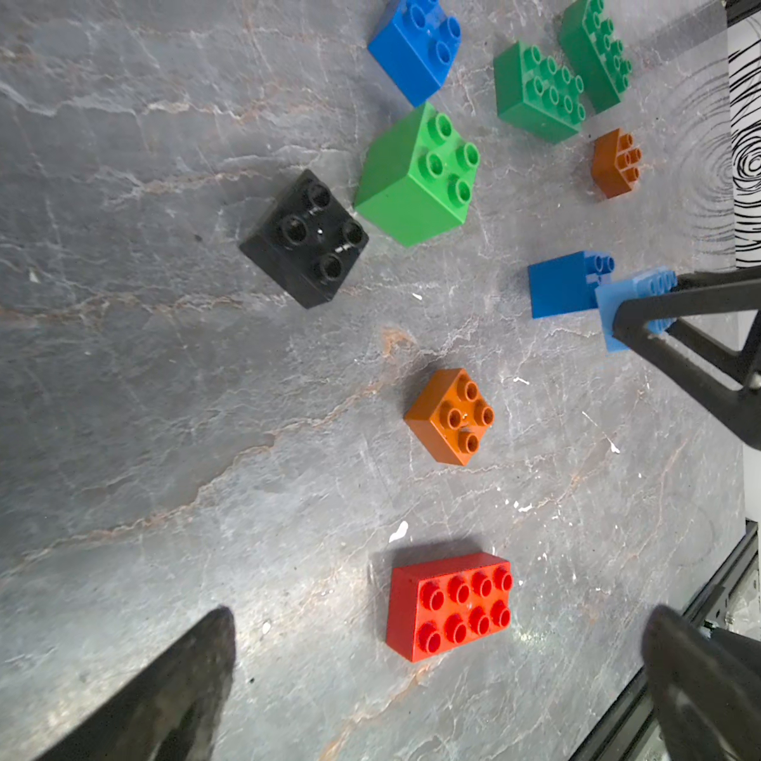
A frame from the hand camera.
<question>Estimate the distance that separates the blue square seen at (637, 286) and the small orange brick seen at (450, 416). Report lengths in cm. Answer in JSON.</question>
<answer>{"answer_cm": 11.3}</answer>
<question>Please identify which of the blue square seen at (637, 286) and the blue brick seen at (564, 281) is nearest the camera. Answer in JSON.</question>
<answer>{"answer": "blue square"}</answer>
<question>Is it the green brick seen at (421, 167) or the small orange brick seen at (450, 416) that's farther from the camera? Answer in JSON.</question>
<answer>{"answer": "small orange brick"}</answer>
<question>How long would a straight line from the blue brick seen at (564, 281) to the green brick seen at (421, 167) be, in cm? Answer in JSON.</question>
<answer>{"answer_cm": 12.7}</answer>
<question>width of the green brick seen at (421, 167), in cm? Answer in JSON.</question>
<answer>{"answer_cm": 4.9}</answer>
